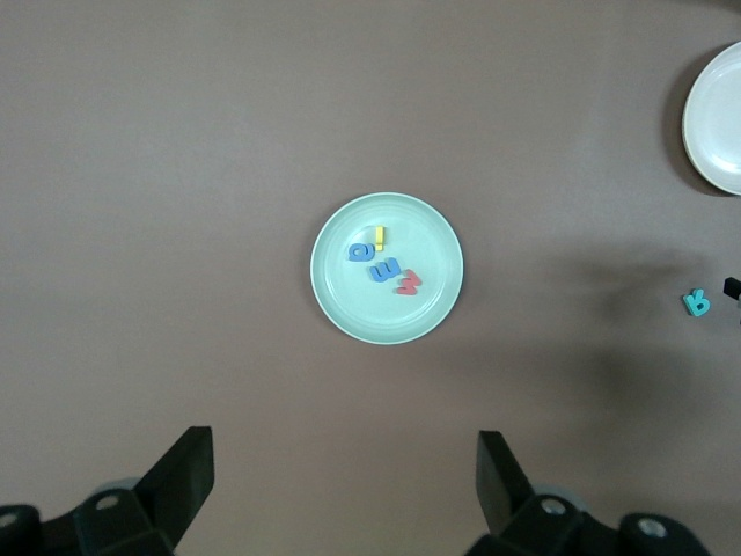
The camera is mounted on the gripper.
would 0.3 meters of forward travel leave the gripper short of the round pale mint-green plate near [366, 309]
Yes.
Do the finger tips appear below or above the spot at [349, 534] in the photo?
Above.
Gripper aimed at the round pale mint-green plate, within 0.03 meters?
Yes.
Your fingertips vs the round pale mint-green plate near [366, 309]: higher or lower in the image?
Lower.
